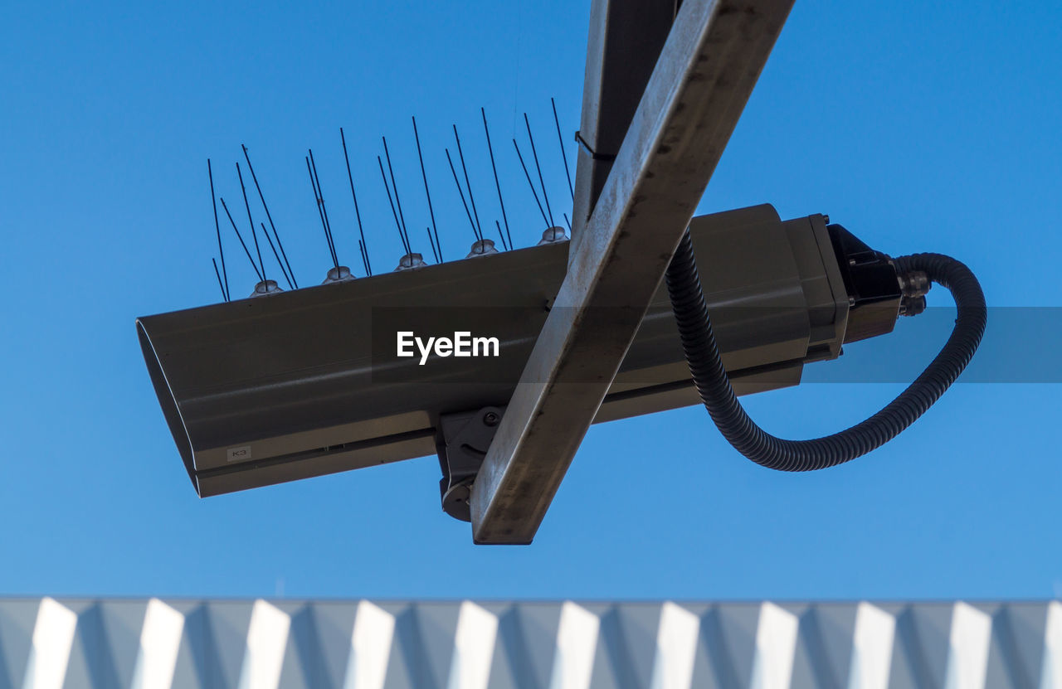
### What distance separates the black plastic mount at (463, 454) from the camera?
In camera coordinates, the black plastic mount at (463, 454) has a depth of 1243 millimeters.

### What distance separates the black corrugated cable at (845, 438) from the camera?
In camera coordinates, the black corrugated cable at (845, 438) has a depth of 1212 millimeters.

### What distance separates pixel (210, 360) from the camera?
In camera coordinates, pixel (210, 360) has a depth of 1276 millimeters.

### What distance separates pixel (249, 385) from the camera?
In camera coordinates, pixel (249, 385) has a depth of 1271 millimeters.

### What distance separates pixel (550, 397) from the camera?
In camera coordinates, pixel (550, 397) has a depth of 1069 millimeters.

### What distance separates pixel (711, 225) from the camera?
In camera coordinates, pixel (711, 225) has a depth of 1303 millimeters.

